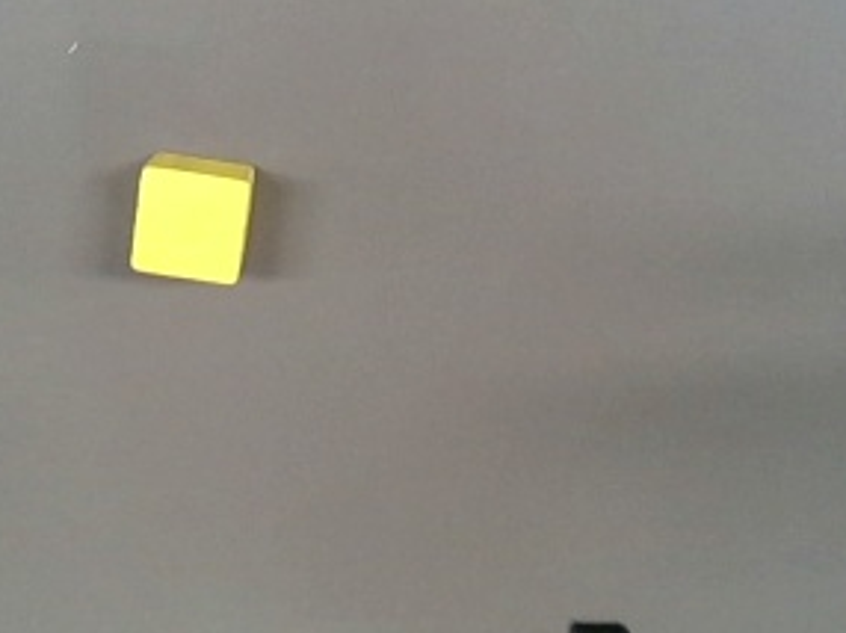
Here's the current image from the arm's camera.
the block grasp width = 5.3 cm
